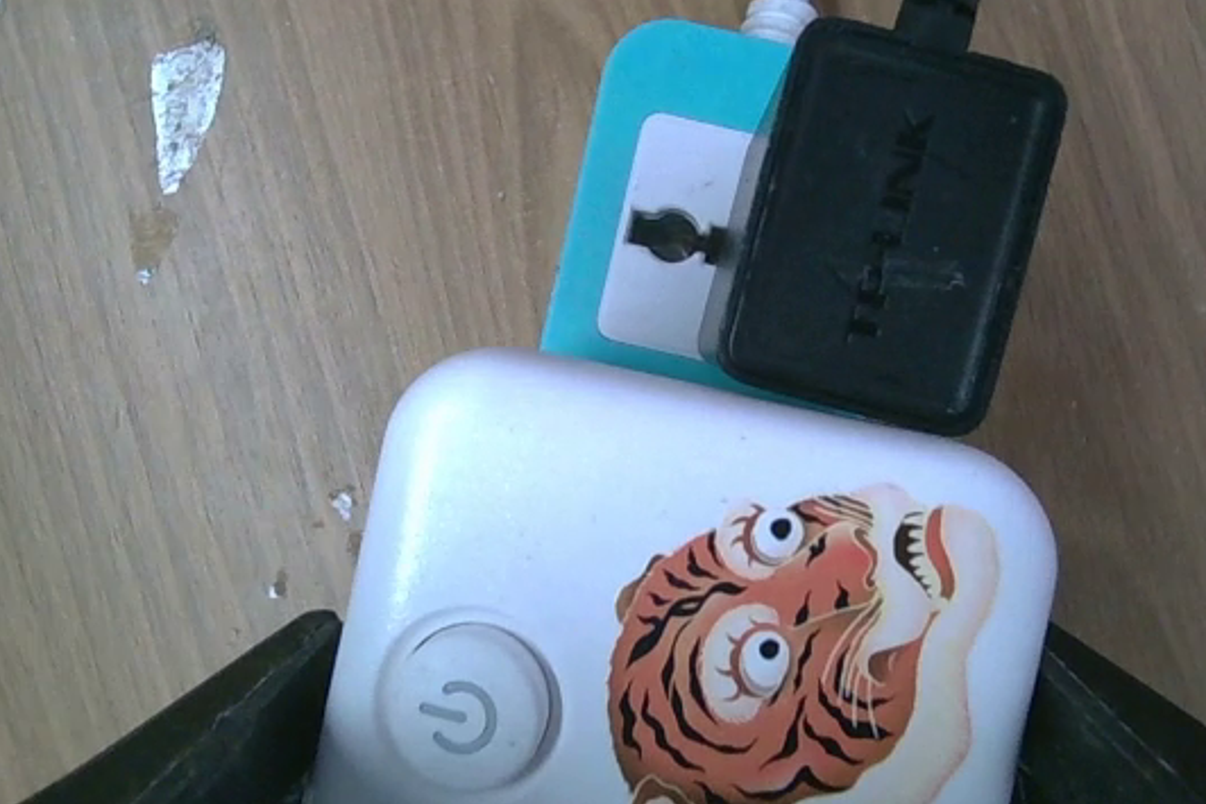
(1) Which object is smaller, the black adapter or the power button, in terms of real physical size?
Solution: power button
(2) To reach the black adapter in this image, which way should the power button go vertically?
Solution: up
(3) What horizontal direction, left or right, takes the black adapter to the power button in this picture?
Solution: left
